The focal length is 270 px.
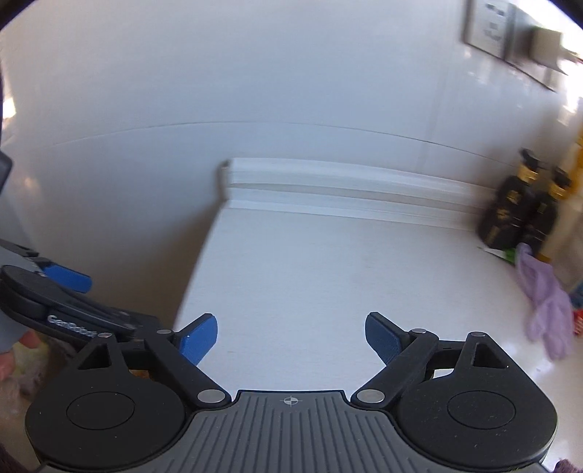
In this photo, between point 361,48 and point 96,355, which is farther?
point 361,48

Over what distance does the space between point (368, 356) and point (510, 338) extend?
161 mm

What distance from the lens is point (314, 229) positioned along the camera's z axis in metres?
0.286

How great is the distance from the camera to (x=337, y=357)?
0.615 ft

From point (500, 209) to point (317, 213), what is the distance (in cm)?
26.3

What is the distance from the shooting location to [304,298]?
0.734 ft

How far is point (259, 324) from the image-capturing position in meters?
0.204

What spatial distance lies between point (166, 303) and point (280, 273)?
17.43 inches

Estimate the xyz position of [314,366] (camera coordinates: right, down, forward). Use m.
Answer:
(0.015, 0.083, 0.182)

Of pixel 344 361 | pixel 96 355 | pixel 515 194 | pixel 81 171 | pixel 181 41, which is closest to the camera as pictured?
pixel 96 355

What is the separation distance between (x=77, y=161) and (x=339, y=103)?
41.5cm

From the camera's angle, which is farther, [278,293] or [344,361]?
[278,293]

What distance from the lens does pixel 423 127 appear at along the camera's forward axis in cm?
28.6

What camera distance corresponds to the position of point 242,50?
236 millimetres

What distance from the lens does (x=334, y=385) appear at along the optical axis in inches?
6.75

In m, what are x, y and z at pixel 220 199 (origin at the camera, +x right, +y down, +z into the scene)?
(-0.104, -0.072, 0.374)

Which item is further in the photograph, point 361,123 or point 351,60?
point 361,123

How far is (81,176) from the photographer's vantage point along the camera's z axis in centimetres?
34.4

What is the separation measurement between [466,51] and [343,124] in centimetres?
19.0

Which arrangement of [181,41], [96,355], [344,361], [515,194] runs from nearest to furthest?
1. [96,355]
2. [344,361]
3. [181,41]
4. [515,194]

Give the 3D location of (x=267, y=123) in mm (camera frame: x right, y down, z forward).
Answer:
(-31, -151, 300)

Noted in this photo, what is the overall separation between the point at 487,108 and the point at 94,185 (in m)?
0.601

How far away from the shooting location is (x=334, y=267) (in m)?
0.250
